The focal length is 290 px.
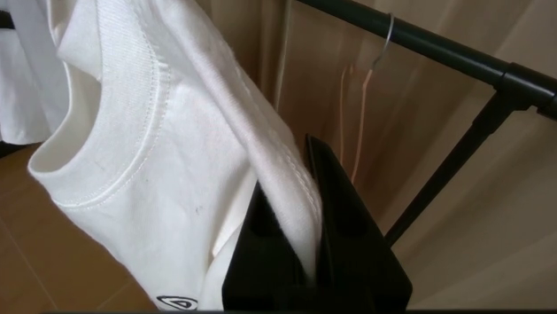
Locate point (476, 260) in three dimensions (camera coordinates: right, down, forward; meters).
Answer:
(0.461, 0.240, 0.659)

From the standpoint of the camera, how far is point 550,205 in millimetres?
496

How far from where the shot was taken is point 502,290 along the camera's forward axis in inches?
25.60

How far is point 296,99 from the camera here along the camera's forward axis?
76.1cm

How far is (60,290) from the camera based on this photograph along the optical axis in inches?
40.95

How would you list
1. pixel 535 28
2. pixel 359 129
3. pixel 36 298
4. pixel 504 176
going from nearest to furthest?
pixel 535 28 → pixel 504 176 → pixel 359 129 → pixel 36 298

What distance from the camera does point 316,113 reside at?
29.44 inches

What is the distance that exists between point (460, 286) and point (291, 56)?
0.723 meters

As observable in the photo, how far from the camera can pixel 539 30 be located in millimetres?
359

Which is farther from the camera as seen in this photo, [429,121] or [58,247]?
[58,247]

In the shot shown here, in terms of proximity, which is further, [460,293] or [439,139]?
[460,293]

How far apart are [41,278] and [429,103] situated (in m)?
1.405

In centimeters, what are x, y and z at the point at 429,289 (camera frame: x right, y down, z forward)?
(43.4, 38.0, 81.3)

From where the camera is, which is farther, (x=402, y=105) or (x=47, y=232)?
(x=47, y=232)

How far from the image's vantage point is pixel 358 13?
288 millimetres

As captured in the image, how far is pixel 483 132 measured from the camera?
0.297 metres

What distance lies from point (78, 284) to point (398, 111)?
1260 millimetres

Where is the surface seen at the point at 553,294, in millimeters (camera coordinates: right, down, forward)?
(555, 277, 574)

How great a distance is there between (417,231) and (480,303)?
229 millimetres

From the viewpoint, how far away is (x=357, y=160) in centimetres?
74.8

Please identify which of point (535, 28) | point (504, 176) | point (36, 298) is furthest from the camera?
point (36, 298)

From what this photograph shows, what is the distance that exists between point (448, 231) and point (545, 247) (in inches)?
6.80

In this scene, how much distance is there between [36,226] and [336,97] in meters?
1.311
